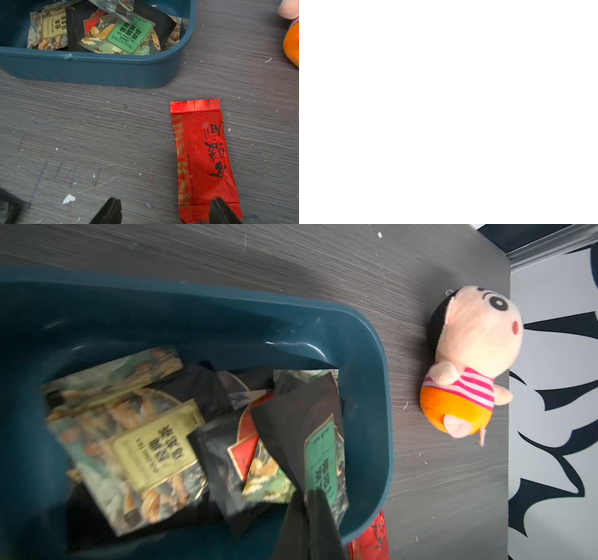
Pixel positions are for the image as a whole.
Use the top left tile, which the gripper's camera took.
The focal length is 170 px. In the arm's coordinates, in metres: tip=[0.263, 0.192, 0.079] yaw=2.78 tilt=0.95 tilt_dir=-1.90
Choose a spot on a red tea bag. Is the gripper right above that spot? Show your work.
Red tea bag: at (203, 159)
Spot straight below the gripper: (173, 204)
Offset right in the picture ≈ 0.027 m
Offset up in the picture ≈ 0.035 m
Picture right, in the arm's axes = (cos(yaw), sin(yaw)) = (cos(2.78), sin(2.78)) = (-0.935, 0.354)
Picture up, in the arm's axes = (-sin(yaw), cos(yaw)) = (-0.354, -0.935)
Move = offset right × picture right + offset up × picture up = 0.027 × (-0.935, 0.354) + 0.035 × (-0.354, -0.935) = (-0.038, -0.023) m
New position = tip + move = (0.263, 0.192) + (-0.038, -0.023) = (0.225, 0.169) m
Distance to move = √((-0.038)² + (-0.023)²) = 0.044 m
Lined up (within 0.02 m)? 0.044 ≥ 0.02, so no
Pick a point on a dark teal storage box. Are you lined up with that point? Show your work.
Dark teal storage box: at (80, 69)
Spot straight below the gripper: (173, 204)
Offset right in the picture ≈ -0.089 m
Offset up in the picture ≈ 0.108 m
Picture right, in the arm's axes = (cos(yaw), sin(yaw)) = (cos(2.78), sin(2.78)) = (-0.935, 0.354)
Picture up, in the arm's axes = (-sin(yaw), cos(yaw)) = (-0.354, -0.935)
Move = offset right × picture right + offset up × picture up = -0.089 × (-0.935, 0.354) + 0.108 × (-0.354, -0.935) = (0.045, -0.132) m
New position = tip + move = (0.263, 0.192) + (0.045, -0.132) = (0.308, 0.060) m
Distance to move = √(0.045² + (-0.132)²) = 0.139 m
Lined up (within 0.02 m)? 0.139 ≥ 0.02, so no
